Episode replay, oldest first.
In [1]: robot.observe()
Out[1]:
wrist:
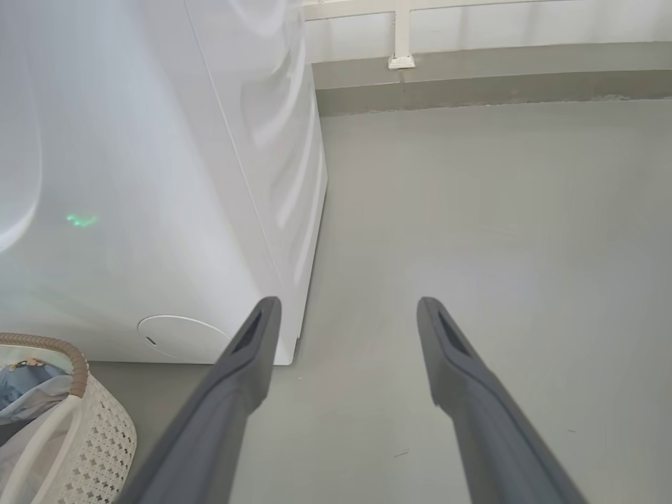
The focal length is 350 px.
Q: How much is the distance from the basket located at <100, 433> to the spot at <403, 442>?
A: ~28.1 centimetres.
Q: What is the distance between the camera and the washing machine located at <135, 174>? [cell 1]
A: ~21.6 centimetres.
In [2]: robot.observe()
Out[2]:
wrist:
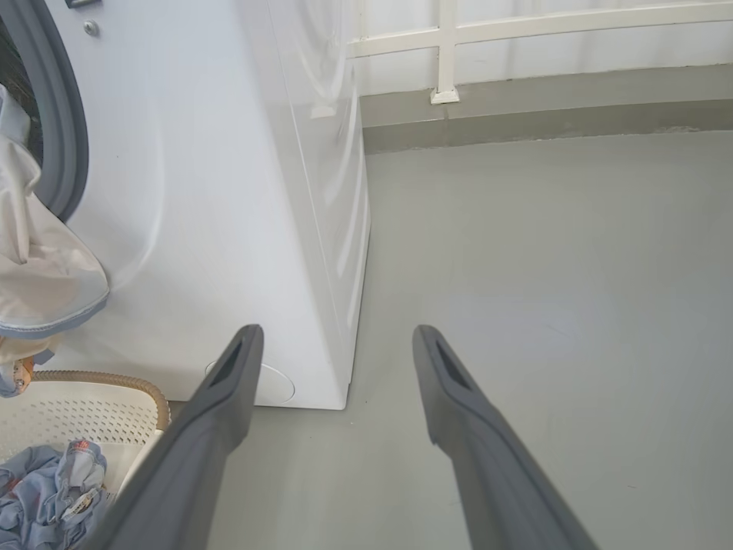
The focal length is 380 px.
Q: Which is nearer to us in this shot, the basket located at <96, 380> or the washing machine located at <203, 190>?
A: The washing machine.
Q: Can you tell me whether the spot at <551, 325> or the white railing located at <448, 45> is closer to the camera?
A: The spot at <551, 325>.
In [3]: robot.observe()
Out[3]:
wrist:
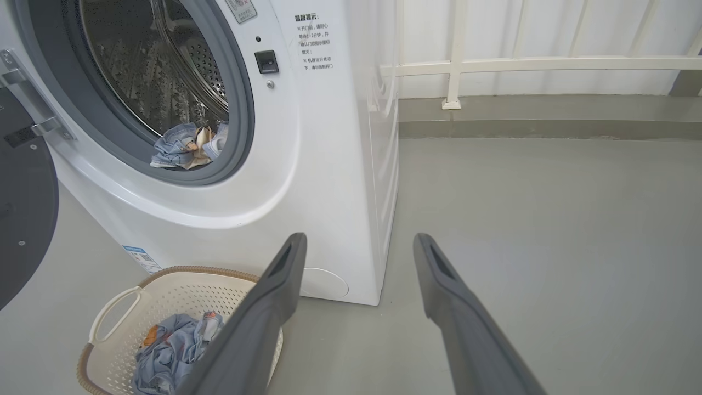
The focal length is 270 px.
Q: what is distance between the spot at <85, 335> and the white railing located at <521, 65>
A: ~139.1 centimetres.
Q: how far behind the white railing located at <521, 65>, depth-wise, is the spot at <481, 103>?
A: ~15.0 centimetres.
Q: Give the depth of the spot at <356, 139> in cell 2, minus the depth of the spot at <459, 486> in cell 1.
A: 23.2 centimetres.
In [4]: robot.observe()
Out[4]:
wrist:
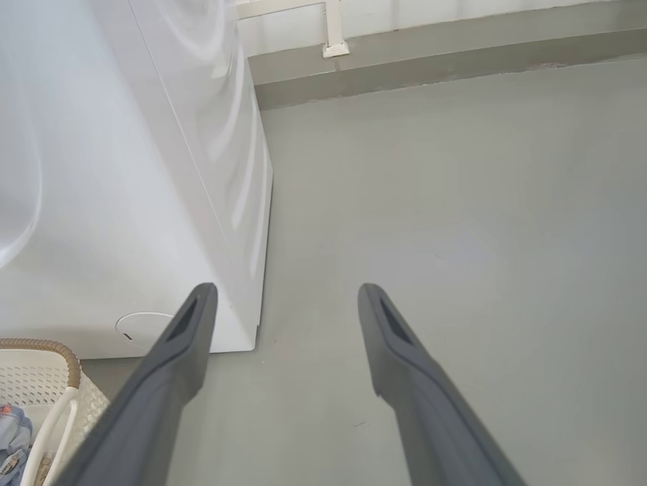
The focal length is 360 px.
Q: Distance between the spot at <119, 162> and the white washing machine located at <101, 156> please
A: ~1.2 centimetres.
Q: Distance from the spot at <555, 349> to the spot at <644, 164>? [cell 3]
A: ~69.2 centimetres.
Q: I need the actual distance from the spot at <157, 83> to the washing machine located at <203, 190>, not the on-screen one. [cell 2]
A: ~6.8 centimetres.
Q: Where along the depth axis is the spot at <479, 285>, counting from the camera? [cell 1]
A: ~47.1 centimetres.
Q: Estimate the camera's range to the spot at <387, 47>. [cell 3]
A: ~42.1 centimetres.
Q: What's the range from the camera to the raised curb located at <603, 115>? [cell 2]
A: ~89.1 centimetres.
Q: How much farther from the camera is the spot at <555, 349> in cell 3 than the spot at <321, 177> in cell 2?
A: 9.0 centimetres.
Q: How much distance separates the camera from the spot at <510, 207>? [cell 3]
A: ~68.4 centimetres.
